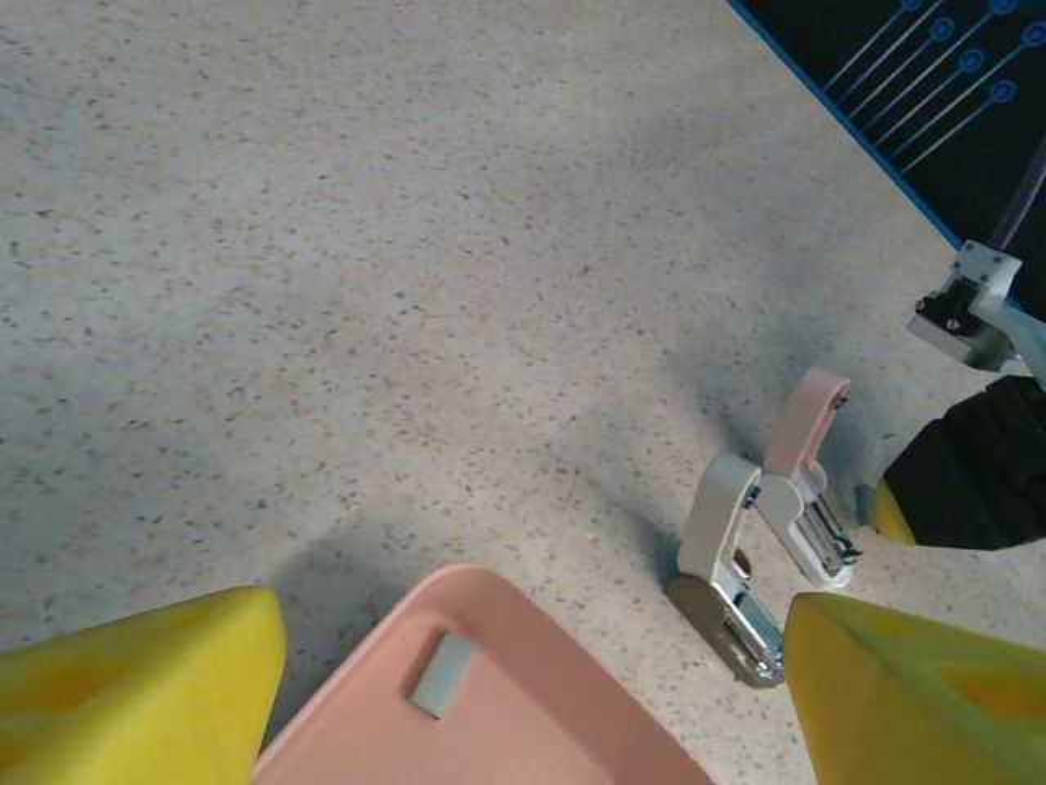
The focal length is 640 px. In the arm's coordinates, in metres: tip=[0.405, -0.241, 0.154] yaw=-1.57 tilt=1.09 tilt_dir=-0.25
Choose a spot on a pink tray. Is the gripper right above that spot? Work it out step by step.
Pink tray: pixel (535, 715)
Spot straight below the gripper: (346, 709)
Error right in the picture ≈ 0.066 m
Error up in the picture ≈ 0.002 m
Picture right, in the arm's axes = (cos(yaw), sin(yaw)) = (cos(-1.57), sin(-1.57)) = (0.001, -1.000)
Picture up, in the arm's axes = (-sin(yaw), cos(yaw)) = (1.000, 0.001)
Move = error right · picture right + error up · picture up = 0.066 · (0.001, -1.000) + 0.002 · (1.000, 0.001) = (0.002, -0.066) m
Target = tip + move = (0.405, -0.241) + (0.002, -0.066) = (0.407, -0.307) m
Length of the move = √(0.002² + (-0.066)²) = 0.066 m
Lined up (within 0.02 m)? 0.066 ≥ 0.02, so no
